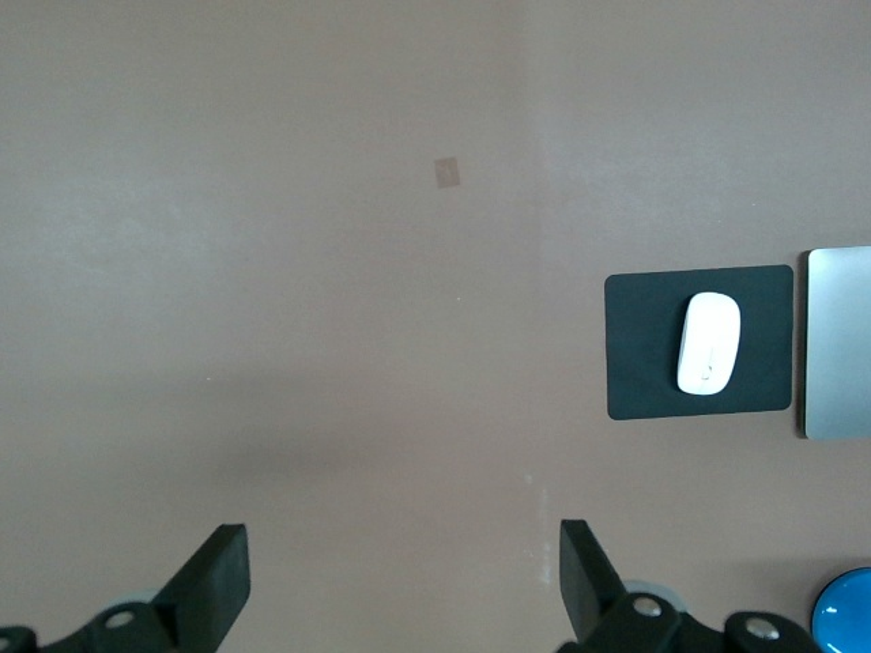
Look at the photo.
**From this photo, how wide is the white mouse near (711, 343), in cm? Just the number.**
6

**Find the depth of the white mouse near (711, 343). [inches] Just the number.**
22

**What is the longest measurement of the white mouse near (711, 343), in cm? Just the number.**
11

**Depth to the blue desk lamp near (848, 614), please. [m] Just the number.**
0.61

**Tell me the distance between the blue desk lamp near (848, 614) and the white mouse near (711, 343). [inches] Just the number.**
14

